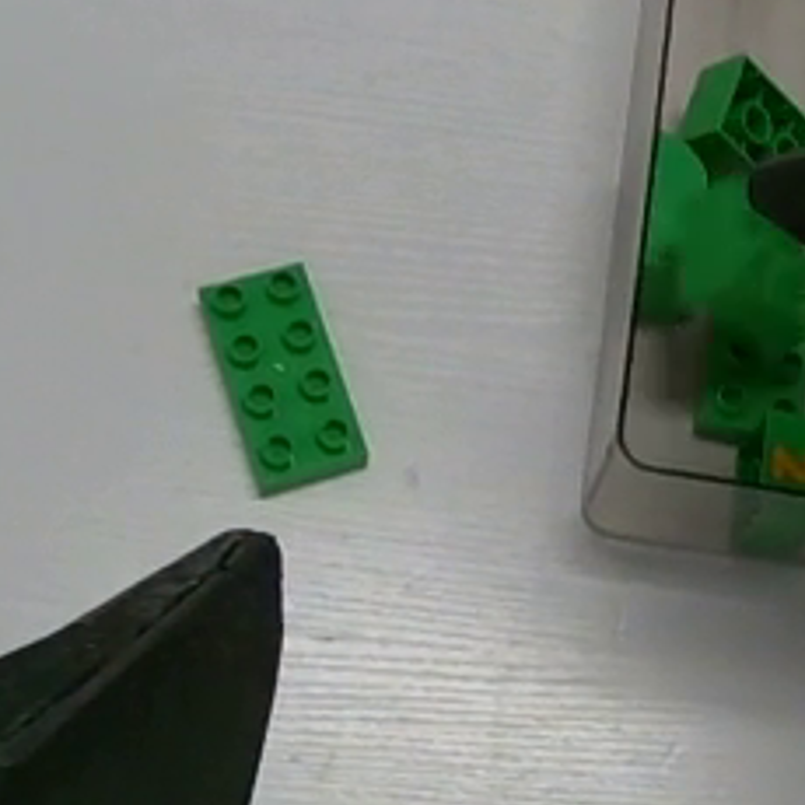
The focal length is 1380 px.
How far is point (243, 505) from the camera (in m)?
0.384
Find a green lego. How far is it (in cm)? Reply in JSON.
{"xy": [299, 432], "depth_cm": 38.7}
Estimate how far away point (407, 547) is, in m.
0.388
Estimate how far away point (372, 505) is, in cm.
39.1
